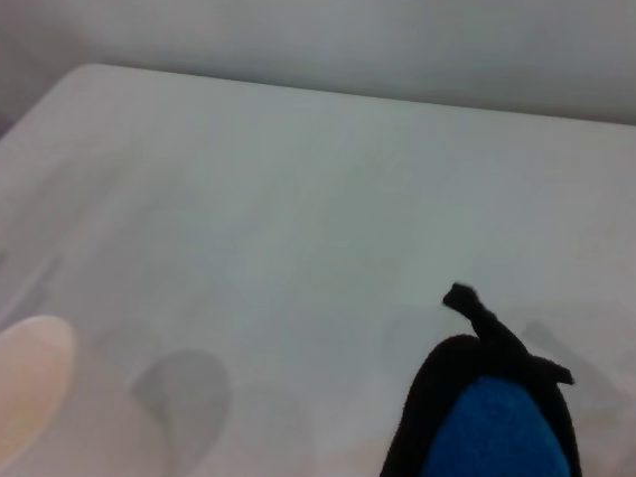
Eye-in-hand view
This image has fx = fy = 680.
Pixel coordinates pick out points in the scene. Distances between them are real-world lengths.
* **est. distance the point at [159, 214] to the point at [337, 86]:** 14 centimeters
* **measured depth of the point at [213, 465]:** 30 centimeters
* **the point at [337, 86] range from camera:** 46 centimeters
